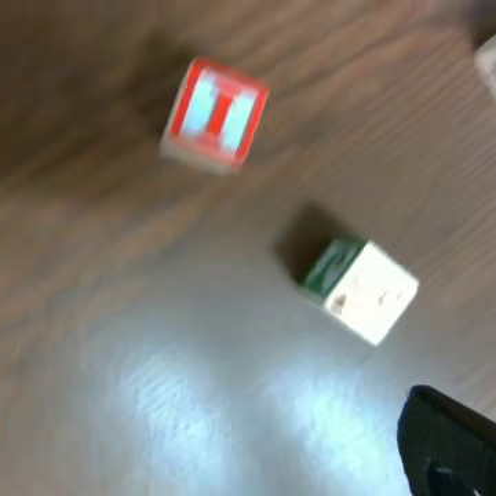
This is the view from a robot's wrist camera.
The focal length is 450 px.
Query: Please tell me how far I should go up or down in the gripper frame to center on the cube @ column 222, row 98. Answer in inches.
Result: 2.0 inches up
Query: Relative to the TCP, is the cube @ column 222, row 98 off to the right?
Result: Yep
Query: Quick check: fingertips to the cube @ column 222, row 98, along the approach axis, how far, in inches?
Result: Approx. 3.8 inches
